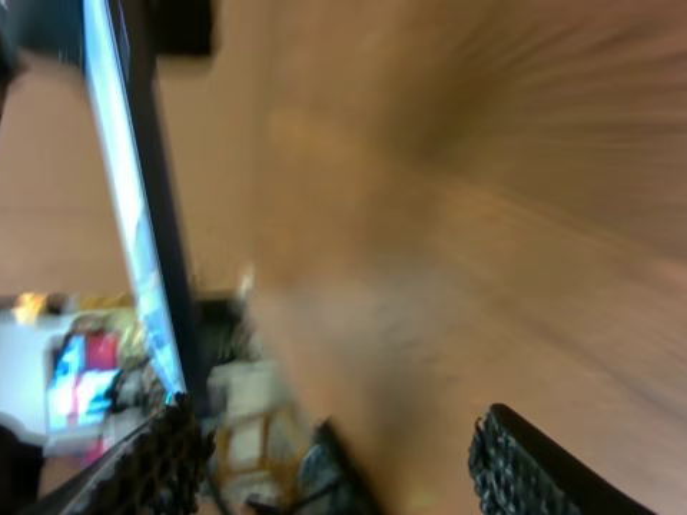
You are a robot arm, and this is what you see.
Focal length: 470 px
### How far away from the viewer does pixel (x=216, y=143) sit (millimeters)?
819

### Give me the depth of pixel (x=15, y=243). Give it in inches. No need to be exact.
29

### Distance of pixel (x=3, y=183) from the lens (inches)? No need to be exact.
27

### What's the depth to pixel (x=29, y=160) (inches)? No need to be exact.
28

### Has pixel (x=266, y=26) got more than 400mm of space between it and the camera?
Yes

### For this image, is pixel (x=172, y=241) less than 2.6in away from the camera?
No

